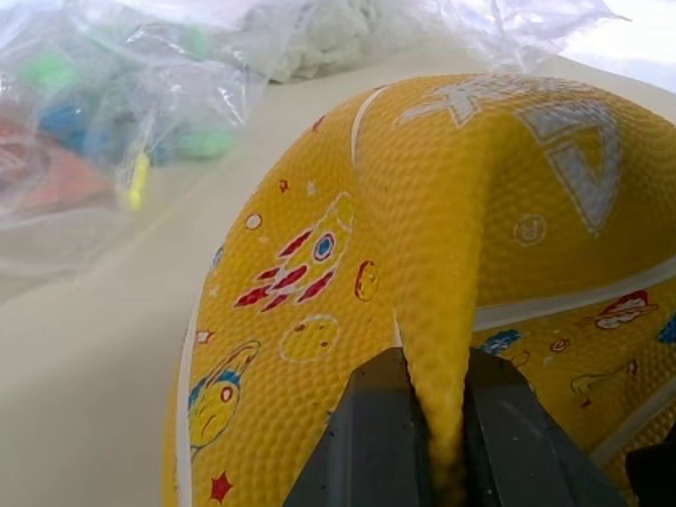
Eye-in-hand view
In camera coordinates, the point at 646,490 has a depth of 13.0 centimeters.
The ball at 540,224 appears at a camera distance of 10.4 centimeters.
The scene depth at the point at 106,103 is 38.2 centimeters.
